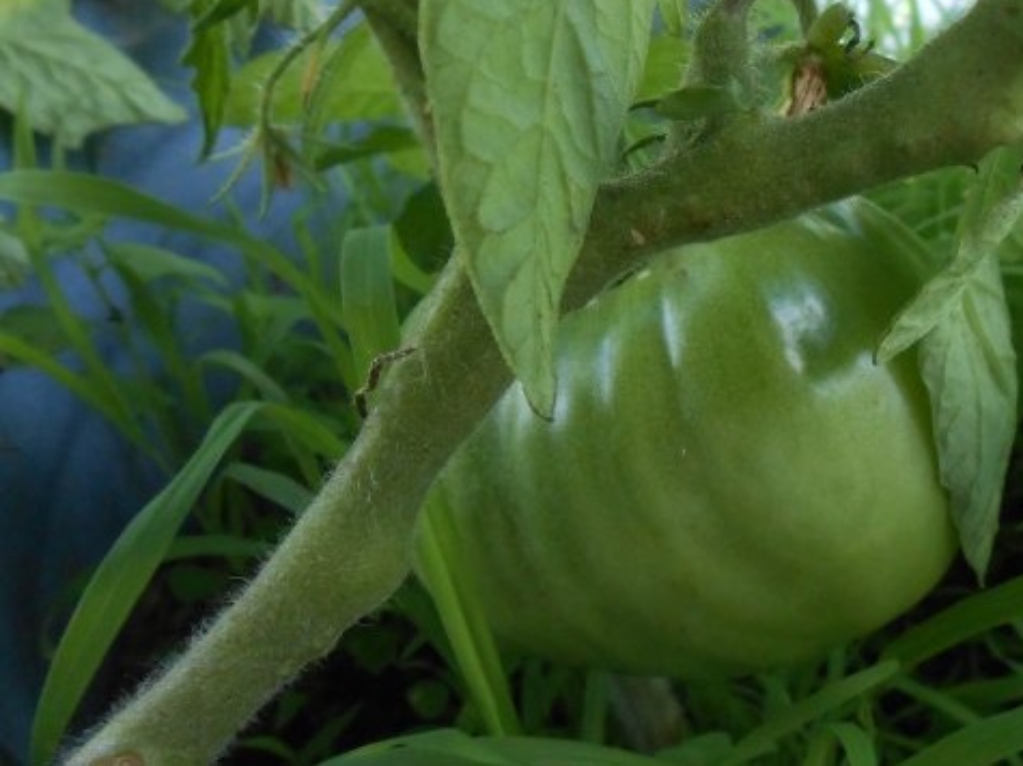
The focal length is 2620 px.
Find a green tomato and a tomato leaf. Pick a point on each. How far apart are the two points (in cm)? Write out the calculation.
Green tomato: pixel (718, 463), depth: about 37.3 cm
Tomato leaf: pixel (972, 405), depth: about 38.4 cm
Offset in the image plane: about 3.8 cm
Depth offset = 38.4 - 37.3 = 1.1 cm
Total distance = sqrt(offset in the image plane^2 + depth offset^2) = sqrt(3.8^2 + 1.1^2) = 4.0 cm
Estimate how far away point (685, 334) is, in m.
0.377
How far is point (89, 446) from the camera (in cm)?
49.0
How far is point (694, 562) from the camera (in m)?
0.378
